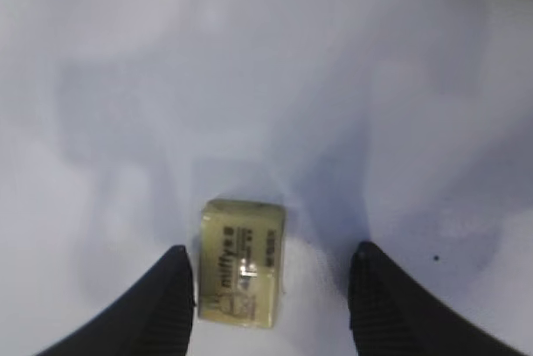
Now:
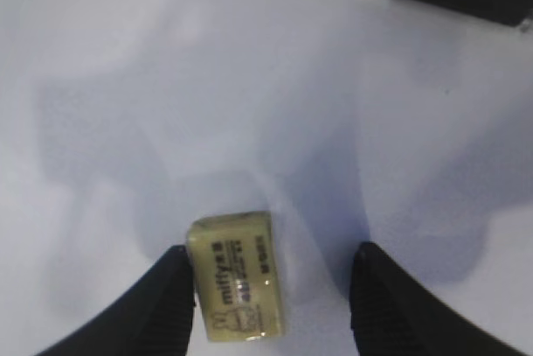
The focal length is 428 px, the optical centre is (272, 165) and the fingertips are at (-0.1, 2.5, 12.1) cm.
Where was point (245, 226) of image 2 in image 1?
[259, 217]
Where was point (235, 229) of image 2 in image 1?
[250, 218]
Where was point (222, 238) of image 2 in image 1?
[235, 224]
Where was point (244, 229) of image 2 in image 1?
[258, 220]
